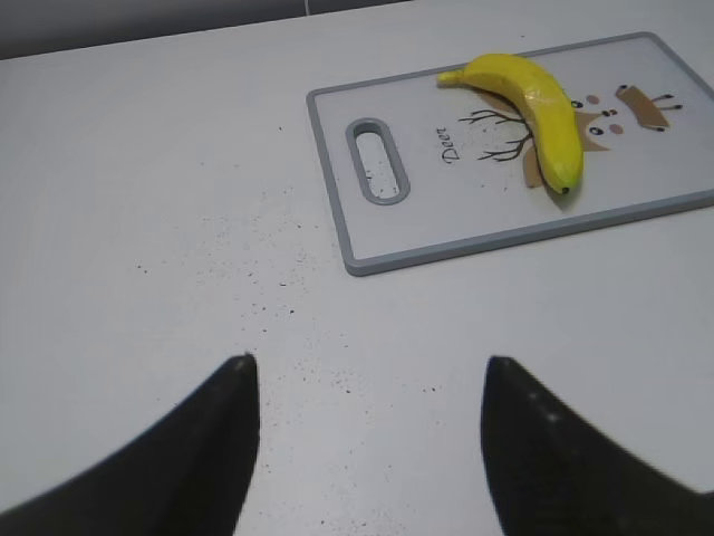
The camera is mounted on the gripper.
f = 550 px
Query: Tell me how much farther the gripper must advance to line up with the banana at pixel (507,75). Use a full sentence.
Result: Counting only the direction the gripper points, the banana at pixel (507,75) is ahead of the jaw tips by 15.9 in.
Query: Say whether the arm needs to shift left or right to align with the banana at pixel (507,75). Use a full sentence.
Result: In the photo, the banana at pixel (507,75) is found to the right of the gripper.
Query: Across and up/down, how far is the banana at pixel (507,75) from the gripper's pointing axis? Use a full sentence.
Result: In the gripper's own frame, pointing the fingers straight at the banana at pixel (507,75) calls for a shift of 5.0 in right and 1.6 in up.
